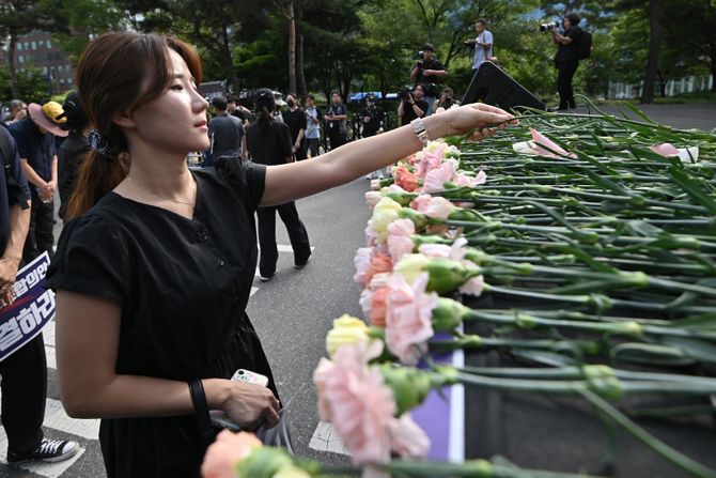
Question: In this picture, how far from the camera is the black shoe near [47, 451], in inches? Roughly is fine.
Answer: Its depth is about 102 in.

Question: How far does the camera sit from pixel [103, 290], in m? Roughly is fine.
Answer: Looks like 1.42 m.

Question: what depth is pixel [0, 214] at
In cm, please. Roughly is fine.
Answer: About 233 cm from the camera.

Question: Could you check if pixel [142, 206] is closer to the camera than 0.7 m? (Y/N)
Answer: N

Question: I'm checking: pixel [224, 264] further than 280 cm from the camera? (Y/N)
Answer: N

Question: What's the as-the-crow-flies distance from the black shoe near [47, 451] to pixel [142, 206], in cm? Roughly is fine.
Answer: Estimated: 153 cm.

